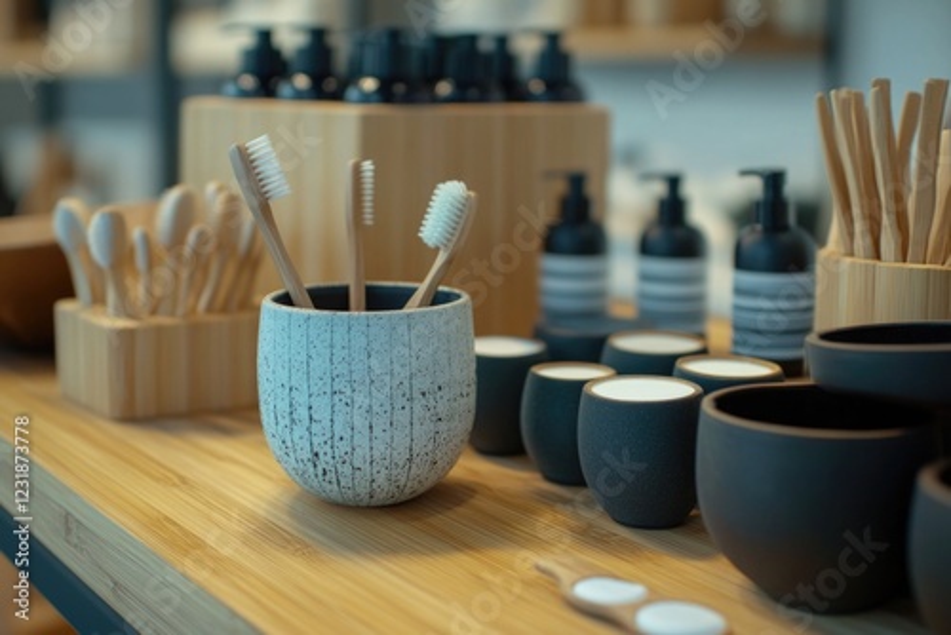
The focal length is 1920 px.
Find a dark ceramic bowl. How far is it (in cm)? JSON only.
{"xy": [813, 491], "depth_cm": 88.8}
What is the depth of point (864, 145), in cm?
107.0
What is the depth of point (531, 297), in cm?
142.6
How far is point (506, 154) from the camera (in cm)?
138.7
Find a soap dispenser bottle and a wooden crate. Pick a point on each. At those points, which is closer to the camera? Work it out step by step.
Soap dispenser bottle: at (773, 280), depth ≈ 120.0 cm
Wooden crate: at (411, 181), depth ≈ 132.4 cm
Depths: 120.0 < 132.4
Closer: soap dispenser bottle
